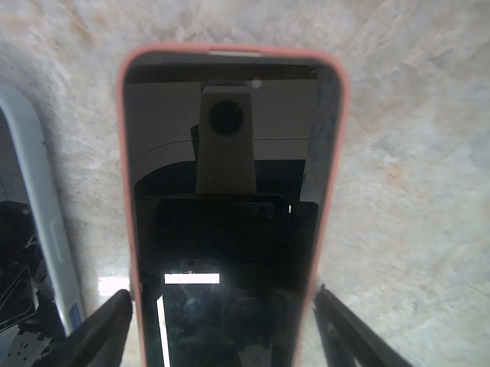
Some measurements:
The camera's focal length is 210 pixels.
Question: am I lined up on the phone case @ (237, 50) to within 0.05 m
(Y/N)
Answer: N

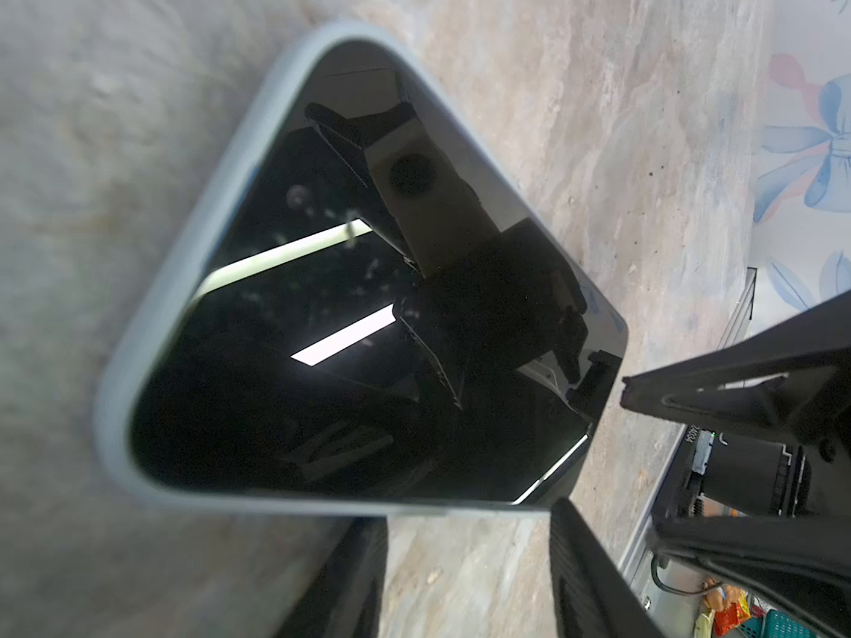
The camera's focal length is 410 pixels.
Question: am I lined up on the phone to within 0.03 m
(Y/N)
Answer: N

